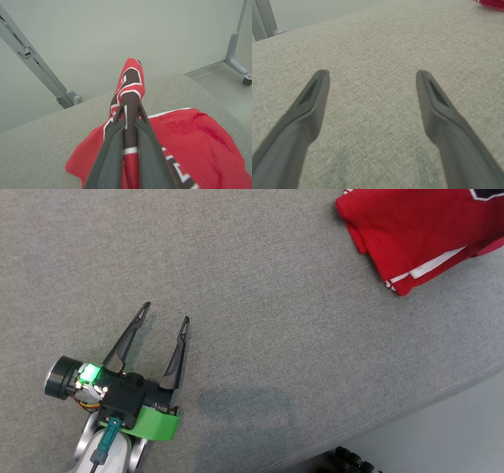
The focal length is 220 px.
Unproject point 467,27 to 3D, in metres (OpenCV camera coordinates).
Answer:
(0.109, -0.081, 0.260)

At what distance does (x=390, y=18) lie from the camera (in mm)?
297

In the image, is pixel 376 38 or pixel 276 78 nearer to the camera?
pixel 276 78

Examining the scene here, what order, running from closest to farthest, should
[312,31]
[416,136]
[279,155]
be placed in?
[279,155] < [416,136] < [312,31]

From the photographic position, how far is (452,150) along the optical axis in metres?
0.079

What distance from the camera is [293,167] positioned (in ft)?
0.226

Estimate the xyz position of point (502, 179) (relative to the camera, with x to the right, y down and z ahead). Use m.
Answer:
(0.035, 0.024, 0.067)

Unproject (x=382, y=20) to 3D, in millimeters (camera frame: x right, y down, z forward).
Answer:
(7, -103, 293)

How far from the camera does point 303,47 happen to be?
0.804 ft

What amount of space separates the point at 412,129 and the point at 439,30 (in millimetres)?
155

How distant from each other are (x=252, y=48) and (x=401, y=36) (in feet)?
0.613

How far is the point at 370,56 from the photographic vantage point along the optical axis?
215 mm

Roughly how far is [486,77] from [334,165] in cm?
14.1

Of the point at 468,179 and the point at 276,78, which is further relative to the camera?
the point at 276,78

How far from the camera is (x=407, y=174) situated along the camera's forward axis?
0.126 m

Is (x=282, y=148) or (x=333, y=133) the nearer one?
(x=282, y=148)

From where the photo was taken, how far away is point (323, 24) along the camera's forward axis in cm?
31.2

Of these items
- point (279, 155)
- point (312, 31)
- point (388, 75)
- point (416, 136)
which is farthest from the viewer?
point (312, 31)

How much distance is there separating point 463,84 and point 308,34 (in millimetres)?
203

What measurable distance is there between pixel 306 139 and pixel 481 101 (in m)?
0.134

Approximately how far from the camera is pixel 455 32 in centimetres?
25.1

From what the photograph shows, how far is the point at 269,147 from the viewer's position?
0.066 metres

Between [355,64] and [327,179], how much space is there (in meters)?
0.112
